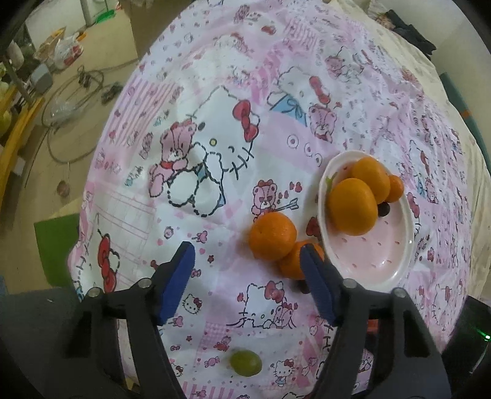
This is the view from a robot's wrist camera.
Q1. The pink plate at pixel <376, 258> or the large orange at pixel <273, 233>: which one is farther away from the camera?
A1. The pink plate

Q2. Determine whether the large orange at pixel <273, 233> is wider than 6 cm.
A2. No

